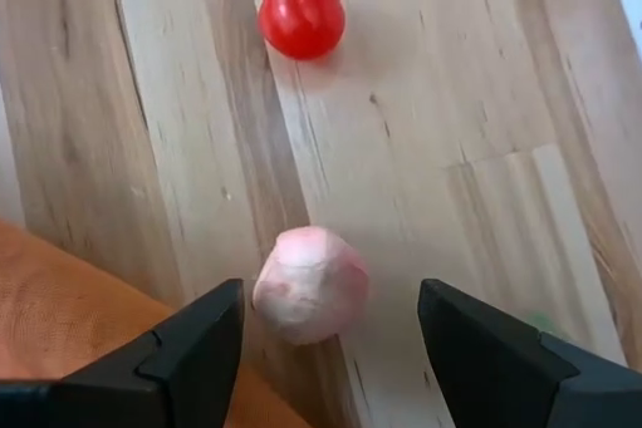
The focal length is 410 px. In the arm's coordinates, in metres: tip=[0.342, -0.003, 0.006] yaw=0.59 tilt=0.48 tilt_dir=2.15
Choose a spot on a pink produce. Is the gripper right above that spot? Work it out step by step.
Pink produce: pixel (312, 285)
Going straight down, the gripper lands at: (340, 300)
Error right in the picture ≈ -0.008 m
Error up in the picture ≈ 0.004 m
Picture right, in the arm's axes = (cos(yaw), sin(yaw)) = (cos(0.59), sin(0.59)) = (0.831, 0.556)
Picture up, in the arm's axes = (-sin(yaw), cos(yaw)) = (-0.556, 0.831)
Move = error right × picture right + error up × picture up = -0.008 × (0.831, 0.556) + 0.004 × (-0.556, 0.831) = (-0.009, -0.001) m
Target = tip + move = (0.342, -0.003) + (-0.009, -0.001) = (0.333, -0.004) m
Length of the move = √((-0.009)² + (-0.001)²) = 0.009 m
Lined up (within 0.02 m)? 0.009 < 0.02, so yes
